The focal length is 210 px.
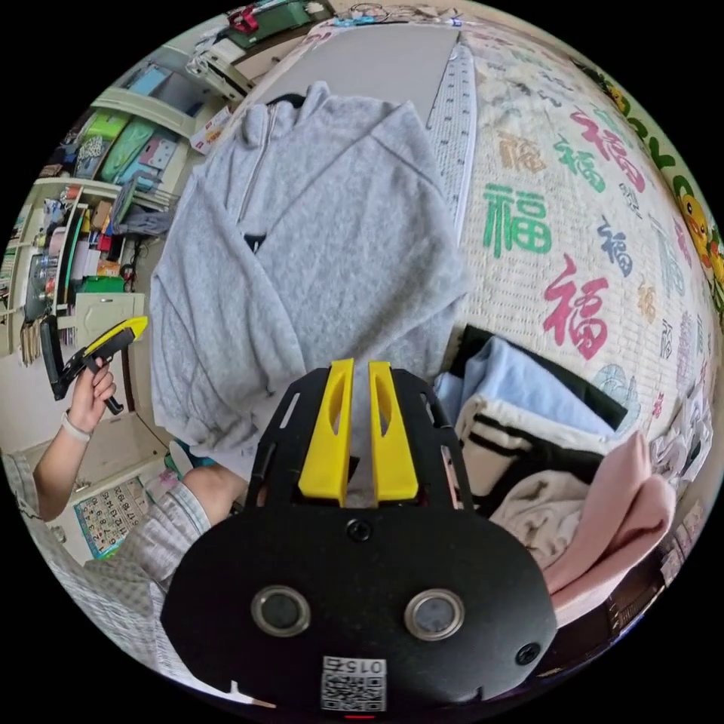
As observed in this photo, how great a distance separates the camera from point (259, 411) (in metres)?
0.283

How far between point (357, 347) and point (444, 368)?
4.56 inches

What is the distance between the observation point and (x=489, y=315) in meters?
0.242

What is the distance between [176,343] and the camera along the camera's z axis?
337mm

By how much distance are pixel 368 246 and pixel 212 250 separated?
0.309 meters

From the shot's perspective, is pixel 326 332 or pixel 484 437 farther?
pixel 326 332

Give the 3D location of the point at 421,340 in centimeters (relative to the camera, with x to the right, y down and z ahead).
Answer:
(7.1, -3.2, 25.4)

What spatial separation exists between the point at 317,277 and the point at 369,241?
0.276ft

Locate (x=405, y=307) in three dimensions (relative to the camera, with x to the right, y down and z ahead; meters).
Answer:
(0.047, -0.067, 0.231)

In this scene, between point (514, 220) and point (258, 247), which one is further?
point (258, 247)

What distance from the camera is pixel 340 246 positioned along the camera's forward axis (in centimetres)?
25.6

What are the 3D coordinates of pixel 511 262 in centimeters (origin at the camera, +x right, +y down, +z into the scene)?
(19.6, -13.8, 22.1)

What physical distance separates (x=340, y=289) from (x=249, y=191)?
0.945ft

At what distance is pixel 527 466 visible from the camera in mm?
141

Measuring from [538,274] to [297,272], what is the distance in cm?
33.6

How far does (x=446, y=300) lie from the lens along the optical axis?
0.692 ft

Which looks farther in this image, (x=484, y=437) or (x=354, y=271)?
(x=354, y=271)

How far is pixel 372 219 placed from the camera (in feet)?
0.784

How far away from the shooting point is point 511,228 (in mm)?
210

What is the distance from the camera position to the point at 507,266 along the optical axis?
22.3 cm

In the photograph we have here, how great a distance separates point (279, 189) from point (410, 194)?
218 millimetres
